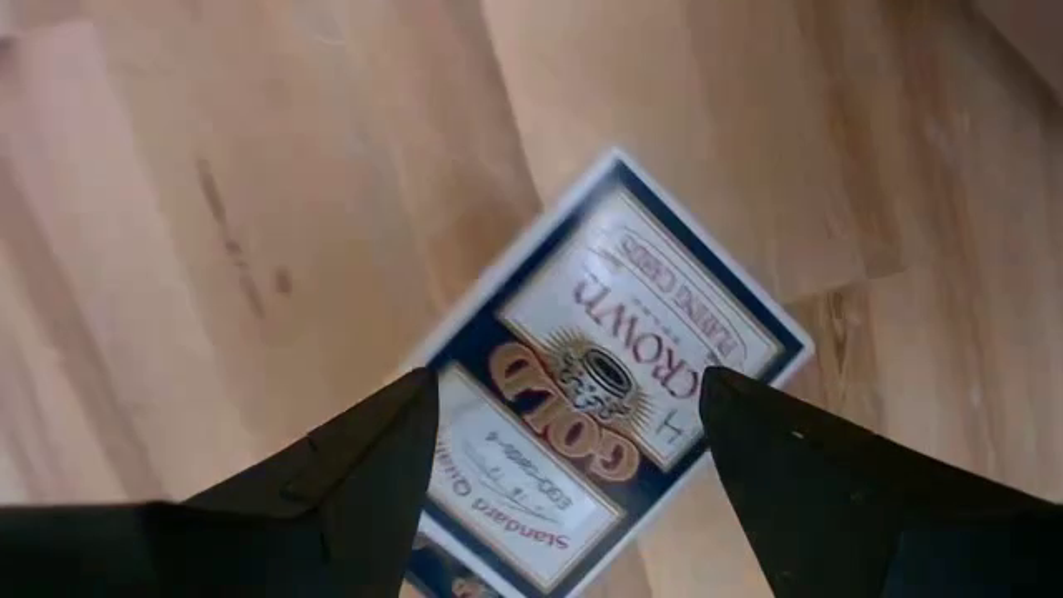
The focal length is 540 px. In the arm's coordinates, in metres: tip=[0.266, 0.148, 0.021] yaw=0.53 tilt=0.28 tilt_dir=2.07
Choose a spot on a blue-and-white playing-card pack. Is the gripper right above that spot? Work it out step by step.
Blue-and-white playing-card pack: at (615, 382)
Spot straight below the gripper: (568, 363)
Offset right in the image: about 0.012 m
Offset up in the image: about -0.005 m
Image right, in the arm's axes = (cos(yaw), sin(yaw)) = (cos(0.53), sin(0.53)) = (0.863, 0.506)
Image up, in the arm's axes = (-sin(yaw), cos(yaw)) = (-0.506, 0.863)
Move = offset right * image right + offset up * image up = 0.012 * (0.863, 0.506) + (-0.005) * (-0.506, 0.863) = (0.013, 0.002) m
New position = tip + move = (0.266, 0.148) + (0.013, 0.002) = (0.279, 0.150) m
Distance to move = sqrt(0.013^2 + 0.002^2) = 0.013 m
Lined up (within 0.02 m)? 0.013 < 0.02, so yes
